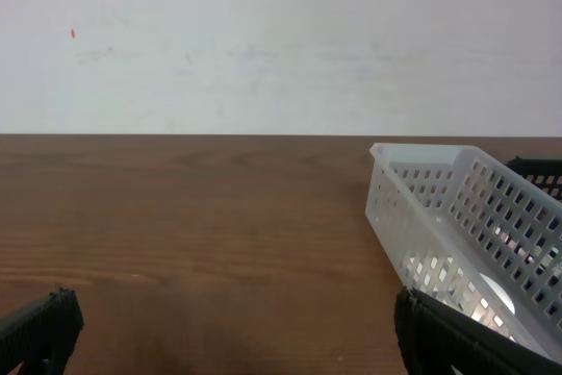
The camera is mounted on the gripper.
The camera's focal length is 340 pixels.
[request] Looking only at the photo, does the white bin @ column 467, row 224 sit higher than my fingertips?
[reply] yes
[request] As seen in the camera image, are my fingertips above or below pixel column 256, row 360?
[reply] above
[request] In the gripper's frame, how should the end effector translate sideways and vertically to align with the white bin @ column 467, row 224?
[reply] 10.5 inches right; 5.2 inches down
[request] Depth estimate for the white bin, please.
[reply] 15.0 inches
